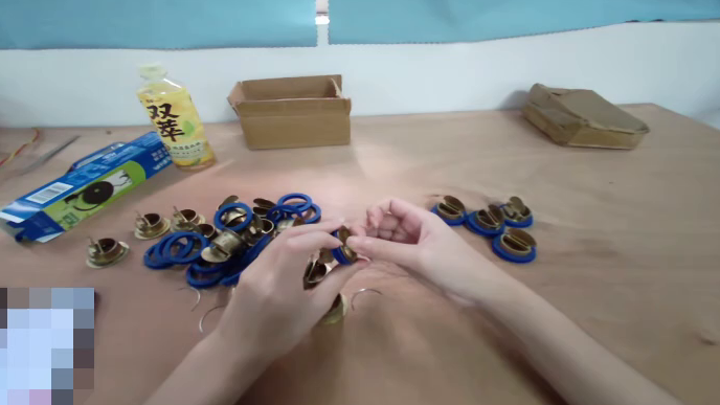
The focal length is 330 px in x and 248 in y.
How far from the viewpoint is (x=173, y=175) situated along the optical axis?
492 mm

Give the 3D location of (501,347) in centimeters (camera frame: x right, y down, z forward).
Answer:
(11.4, 15.2, 31.9)

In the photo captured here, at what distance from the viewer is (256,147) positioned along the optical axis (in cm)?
53.6

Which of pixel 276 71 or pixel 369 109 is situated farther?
pixel 369 109

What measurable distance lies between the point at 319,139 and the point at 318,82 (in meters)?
0.133

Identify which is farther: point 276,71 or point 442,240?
point 276,71

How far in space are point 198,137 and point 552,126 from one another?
58.3cm

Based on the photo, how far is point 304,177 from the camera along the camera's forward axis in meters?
0.487

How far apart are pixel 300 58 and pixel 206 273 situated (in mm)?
528

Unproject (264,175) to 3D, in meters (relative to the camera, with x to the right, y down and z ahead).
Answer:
(-0.148, -0.055, 0.493)

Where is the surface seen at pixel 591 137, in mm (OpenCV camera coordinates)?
(363, -136, 524)

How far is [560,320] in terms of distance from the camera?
259 millimetres

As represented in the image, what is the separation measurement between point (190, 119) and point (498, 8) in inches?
22.15

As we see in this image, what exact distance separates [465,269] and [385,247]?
0.205 feet

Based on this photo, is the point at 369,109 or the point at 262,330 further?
the point at 369,109

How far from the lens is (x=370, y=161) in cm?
51.4

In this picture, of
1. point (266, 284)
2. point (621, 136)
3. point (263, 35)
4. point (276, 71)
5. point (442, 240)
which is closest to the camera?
point (266, 284)

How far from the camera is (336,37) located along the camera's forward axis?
49.8cm

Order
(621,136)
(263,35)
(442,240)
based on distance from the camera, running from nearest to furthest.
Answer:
(442,240) < (263,35) < (621,136)

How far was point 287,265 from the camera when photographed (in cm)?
22.2

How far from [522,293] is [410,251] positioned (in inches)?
3.34

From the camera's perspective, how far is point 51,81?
1.759 ft

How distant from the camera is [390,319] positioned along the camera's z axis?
13.22 inches
